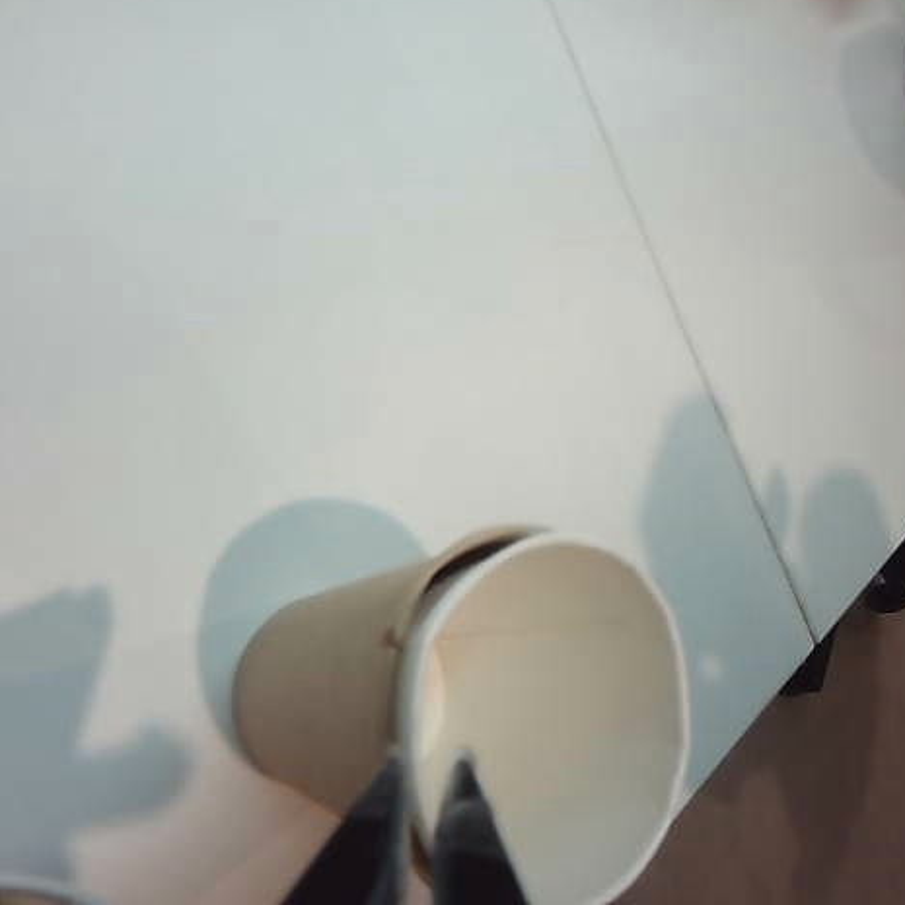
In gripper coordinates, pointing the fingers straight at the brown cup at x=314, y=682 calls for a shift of 3.6 centimetres to the left and 6.4 centimetres down.
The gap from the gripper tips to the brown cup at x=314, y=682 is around 11.0 centimetres.
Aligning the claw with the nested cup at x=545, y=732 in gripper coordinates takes 1.6 centimetres to the right and 8.7 centimetres down.
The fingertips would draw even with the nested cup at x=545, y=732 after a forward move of 8.9 centimetres.
